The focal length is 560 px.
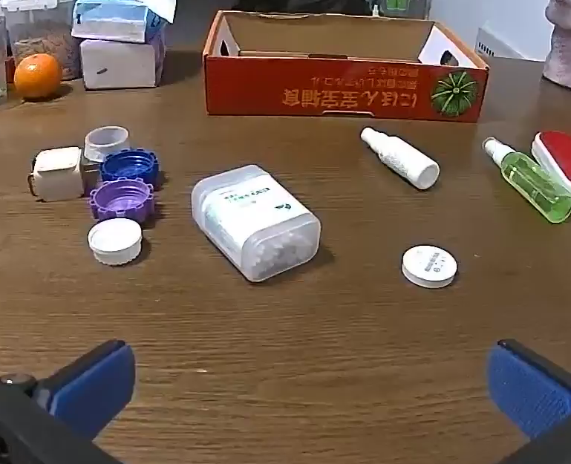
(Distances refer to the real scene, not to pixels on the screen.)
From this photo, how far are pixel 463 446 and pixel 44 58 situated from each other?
2.140ft

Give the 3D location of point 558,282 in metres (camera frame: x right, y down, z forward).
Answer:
(0.215, 0.042, 0.401)

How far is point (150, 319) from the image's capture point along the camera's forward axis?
14.26 inches

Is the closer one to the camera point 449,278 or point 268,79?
point 449,278

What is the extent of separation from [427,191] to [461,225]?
0.193ft

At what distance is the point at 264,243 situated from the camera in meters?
0.380

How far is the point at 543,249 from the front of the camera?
438 millimetres

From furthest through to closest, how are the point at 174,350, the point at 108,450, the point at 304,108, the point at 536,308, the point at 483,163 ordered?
the point at 304,108, the point at 483,163, the point at 536,308, the point at 174,350, the point at 108,450

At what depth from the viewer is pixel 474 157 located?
56.7 cm

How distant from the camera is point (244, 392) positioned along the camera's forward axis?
0.317 metres

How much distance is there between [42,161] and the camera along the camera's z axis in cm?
46.7

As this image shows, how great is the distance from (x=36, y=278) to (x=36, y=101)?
37.1 cm

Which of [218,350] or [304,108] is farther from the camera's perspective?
[304,108]

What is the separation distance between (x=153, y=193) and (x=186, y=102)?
207 millimetres

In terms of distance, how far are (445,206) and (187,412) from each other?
11.82 inches

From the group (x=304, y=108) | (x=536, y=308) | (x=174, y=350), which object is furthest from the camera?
(x=304, y=108)

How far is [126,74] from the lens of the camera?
2.244 feet

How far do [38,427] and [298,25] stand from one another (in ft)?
2.591

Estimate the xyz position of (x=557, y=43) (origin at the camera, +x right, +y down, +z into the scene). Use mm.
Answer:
(436, -302, 781)

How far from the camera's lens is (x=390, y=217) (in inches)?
18.47

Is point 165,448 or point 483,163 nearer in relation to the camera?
point 165,448

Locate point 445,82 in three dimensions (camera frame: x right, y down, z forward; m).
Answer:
(0.185, -0.173, 0.610)

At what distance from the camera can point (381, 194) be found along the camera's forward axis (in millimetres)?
500
